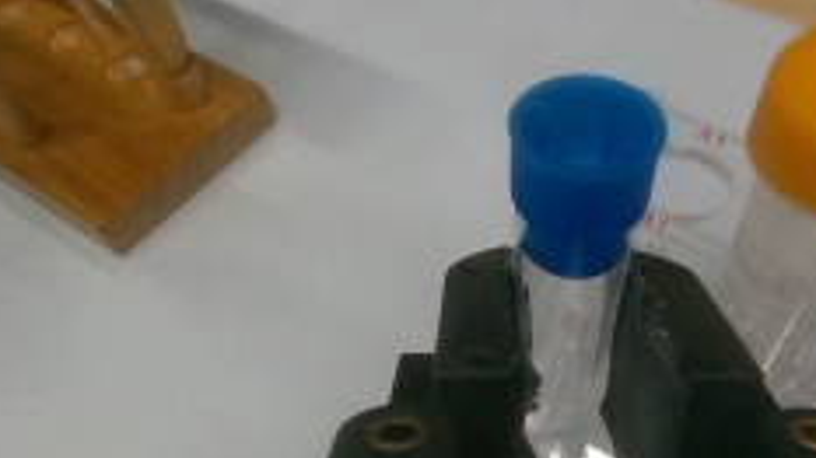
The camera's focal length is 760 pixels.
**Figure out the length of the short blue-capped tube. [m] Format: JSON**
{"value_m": 0.019}

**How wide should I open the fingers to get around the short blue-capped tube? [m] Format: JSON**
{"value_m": 0.012}

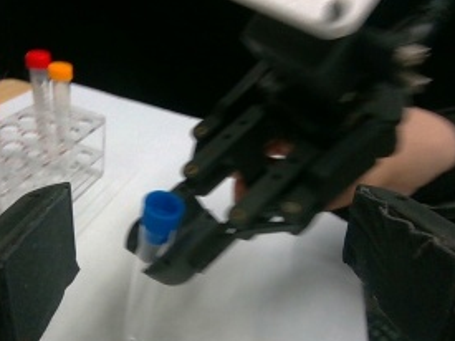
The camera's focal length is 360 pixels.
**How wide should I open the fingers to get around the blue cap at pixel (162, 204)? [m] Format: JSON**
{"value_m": 0.016}

